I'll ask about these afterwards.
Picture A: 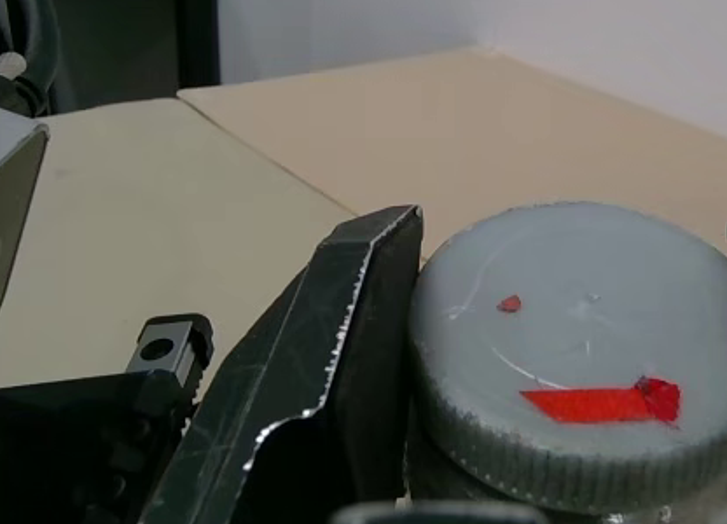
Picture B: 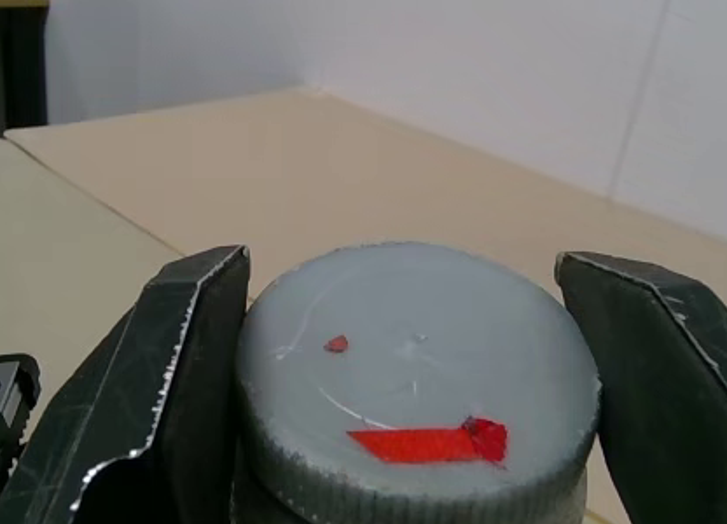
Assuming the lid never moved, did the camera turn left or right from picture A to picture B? right
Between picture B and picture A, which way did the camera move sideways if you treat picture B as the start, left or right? left
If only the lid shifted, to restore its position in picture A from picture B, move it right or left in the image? right
